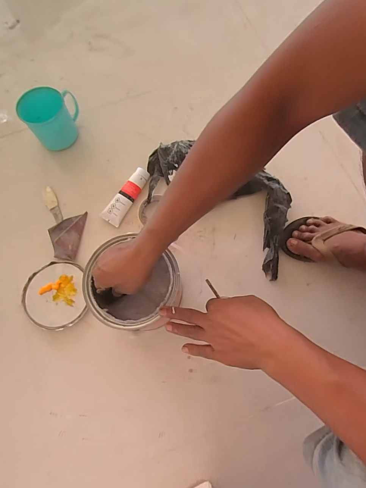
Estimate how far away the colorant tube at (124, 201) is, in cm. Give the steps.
Edges: (142, 168), (108, 222)
True size across the view ~ 14.9 cm
Size in pixels = sqrt((142 - 108)**2 + (222 - 168)**2) = 64 px
Focal length ~ 270 px
Distance = focal length * true size / size in pixels = 270 * 14.9 / 64 = 62.9 cm
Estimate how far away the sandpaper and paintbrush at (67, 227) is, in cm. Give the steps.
Edges: (49, 186), (59, 260)
True size across the view ~ 16.9 cm
Size in pixels = sqrt((59 - 49)**2 + (260 - 186)**2) = 75 px
Distance = focal length * true size / size in pixels = 270 * 16.9 / 75 = 60.8 cm
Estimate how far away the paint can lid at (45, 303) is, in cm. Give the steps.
Edges: (54, 261), (54, 330)
True size across the view ~ 14.6 cm
Size in pixels = 330 - 261 = 69 px
Distance = focal length * true size / size in pixels = 270 * 14.6 / 69 = 57.1 cm
